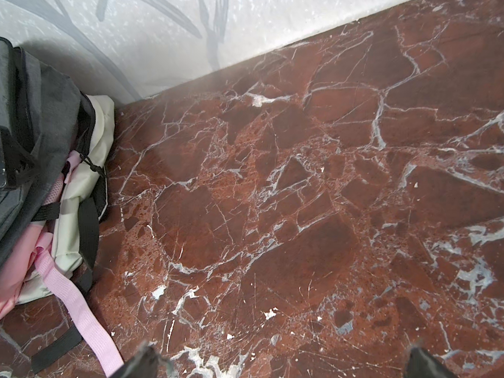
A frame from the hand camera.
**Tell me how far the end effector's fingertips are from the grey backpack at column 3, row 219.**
44.2 cm.

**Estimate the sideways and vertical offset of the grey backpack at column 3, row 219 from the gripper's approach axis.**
36.9 cm to the left and 7.1 cm down.

